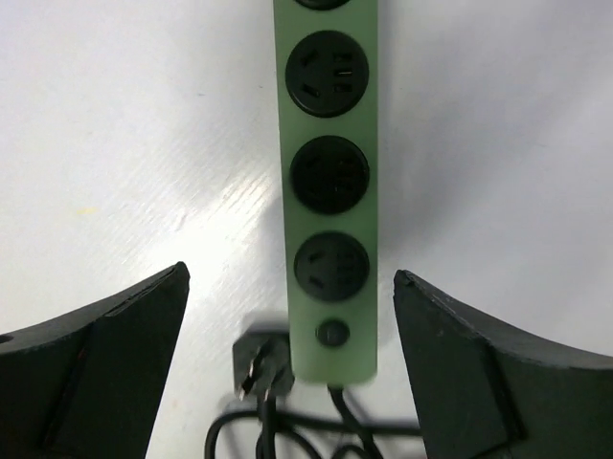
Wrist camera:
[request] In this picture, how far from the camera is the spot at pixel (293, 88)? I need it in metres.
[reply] Approx. 0.164m.
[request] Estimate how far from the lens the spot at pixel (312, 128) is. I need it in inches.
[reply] Approx. 6.6in.
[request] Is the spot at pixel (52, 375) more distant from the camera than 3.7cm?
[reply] Yep.
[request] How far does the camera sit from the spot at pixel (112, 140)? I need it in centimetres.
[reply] Approx. 20.8cm.
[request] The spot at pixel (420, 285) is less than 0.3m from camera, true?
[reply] Yep.
